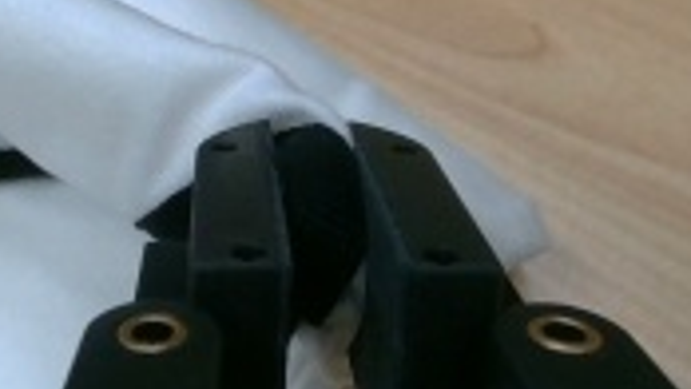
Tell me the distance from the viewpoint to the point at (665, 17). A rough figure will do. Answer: About 18 centimeters from the camera.
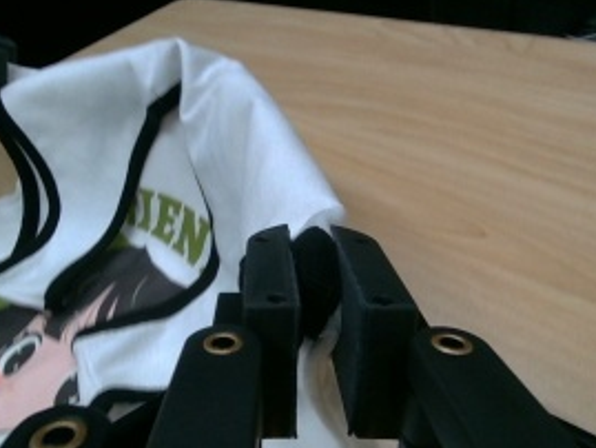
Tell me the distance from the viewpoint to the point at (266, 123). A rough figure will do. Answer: About 17 centimeters from the camera.
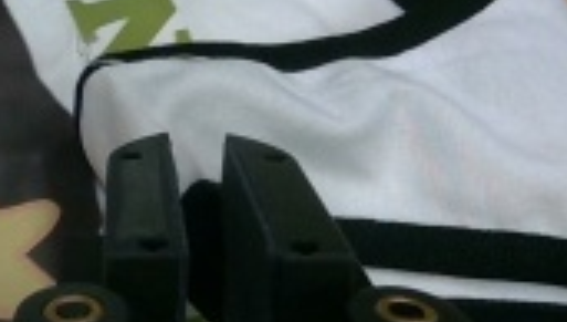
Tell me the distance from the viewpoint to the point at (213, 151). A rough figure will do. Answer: About 11 centimeters from the camera.
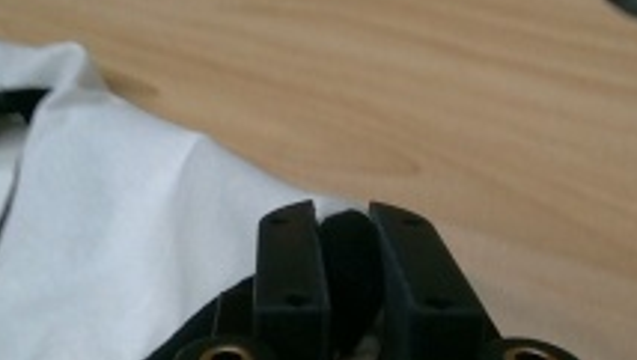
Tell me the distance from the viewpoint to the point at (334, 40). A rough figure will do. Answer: About 22 centimeters from the camera.
